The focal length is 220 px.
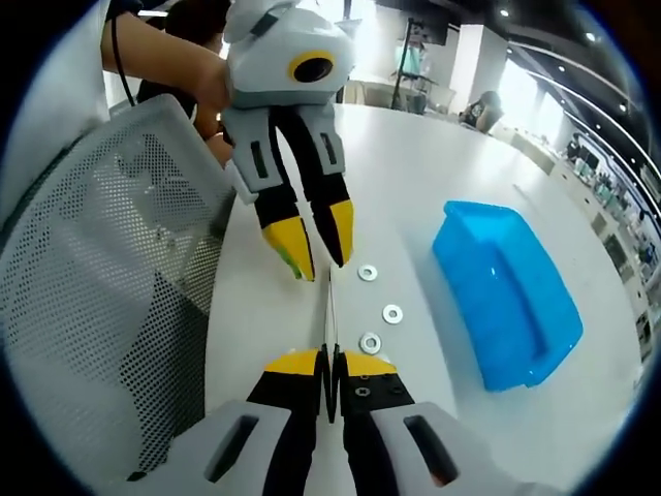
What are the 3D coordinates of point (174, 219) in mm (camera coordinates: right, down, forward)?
(-156, -33, 173)

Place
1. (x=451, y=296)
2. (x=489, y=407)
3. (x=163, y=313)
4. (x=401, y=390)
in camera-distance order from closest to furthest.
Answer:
(x=401, y=390) → (x=489, y=407) → (x=163, y=313) → (x=451, y=296)

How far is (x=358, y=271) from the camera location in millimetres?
180

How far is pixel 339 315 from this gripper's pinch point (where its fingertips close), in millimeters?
33

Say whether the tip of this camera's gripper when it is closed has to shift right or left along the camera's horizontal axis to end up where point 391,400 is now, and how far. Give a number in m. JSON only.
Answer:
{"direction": "right", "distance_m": 0.017}

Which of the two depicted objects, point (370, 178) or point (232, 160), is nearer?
point (232, 160)

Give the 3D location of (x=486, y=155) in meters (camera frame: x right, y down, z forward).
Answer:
(0.448, -0.283, 0.468)

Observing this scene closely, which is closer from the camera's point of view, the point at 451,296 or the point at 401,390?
the point at 401,390

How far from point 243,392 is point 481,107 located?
2.448 meters

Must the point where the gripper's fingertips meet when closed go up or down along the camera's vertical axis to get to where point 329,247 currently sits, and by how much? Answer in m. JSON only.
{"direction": "up", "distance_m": 0.066}

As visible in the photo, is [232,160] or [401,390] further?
[232,160]

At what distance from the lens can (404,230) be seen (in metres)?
0.218

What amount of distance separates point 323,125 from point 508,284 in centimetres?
24.0

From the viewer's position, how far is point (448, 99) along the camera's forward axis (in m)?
2.369

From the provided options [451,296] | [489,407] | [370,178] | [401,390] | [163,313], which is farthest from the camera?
[370,178]

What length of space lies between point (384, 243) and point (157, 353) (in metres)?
0.221

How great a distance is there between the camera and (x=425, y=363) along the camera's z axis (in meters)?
0.132

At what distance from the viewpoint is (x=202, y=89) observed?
0.110m

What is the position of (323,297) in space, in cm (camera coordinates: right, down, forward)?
(-0.6, 3.3, 16.3)

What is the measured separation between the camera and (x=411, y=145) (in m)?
0.392

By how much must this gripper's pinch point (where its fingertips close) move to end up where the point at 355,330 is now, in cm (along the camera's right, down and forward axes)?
(1.3, -0.7, 2.2)

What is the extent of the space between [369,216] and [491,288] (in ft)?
0.468

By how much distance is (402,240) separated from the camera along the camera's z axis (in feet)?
0.686

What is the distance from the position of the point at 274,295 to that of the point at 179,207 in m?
0.138

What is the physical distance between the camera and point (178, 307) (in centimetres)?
14.8

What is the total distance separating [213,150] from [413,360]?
671 millimetres

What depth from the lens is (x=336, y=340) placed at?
142 mm
